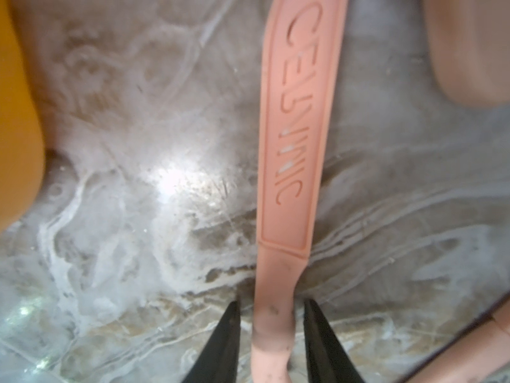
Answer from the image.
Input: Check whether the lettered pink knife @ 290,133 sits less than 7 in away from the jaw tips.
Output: yes
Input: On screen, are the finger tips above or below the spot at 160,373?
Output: above
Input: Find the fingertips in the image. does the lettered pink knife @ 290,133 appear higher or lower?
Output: higher
